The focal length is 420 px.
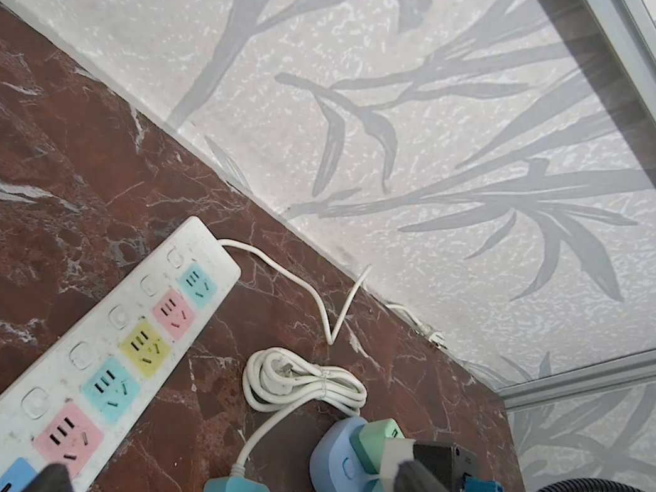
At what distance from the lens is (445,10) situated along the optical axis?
0.456m

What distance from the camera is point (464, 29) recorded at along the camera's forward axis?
470mm

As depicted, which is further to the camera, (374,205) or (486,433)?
(486,433)

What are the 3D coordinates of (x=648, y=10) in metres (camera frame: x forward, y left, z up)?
(0.428, -0.260, 0.186)

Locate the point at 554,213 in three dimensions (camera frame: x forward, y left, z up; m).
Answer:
(0.640, -0.286, 0.040)

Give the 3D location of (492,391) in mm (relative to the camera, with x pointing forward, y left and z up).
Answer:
(881, -291, -254)

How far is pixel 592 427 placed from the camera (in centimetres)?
85.3

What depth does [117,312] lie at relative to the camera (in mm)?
307

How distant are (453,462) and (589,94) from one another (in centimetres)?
42.8

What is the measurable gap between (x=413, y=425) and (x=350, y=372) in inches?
5.23

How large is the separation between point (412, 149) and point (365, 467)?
0.351 m

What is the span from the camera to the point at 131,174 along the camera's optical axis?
0.415 meters

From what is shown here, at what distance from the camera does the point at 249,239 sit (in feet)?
1.713

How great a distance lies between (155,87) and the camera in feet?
1.603

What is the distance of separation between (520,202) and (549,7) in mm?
233

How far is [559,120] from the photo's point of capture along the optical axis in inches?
21.47

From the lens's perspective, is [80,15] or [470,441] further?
[470,441]

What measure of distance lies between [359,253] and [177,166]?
0.324 metres

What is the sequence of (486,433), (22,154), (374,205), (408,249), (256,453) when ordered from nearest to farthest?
1. (22,154)
2. (256,453)
3. (374,205)
4. (408,249)
5. (486,433)

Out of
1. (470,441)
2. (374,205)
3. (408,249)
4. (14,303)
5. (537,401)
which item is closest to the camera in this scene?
(14,303)

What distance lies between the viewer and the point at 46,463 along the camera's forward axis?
0.229 metres

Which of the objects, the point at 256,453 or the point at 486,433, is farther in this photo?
the point at 486,433

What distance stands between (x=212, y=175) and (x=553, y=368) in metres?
0.731
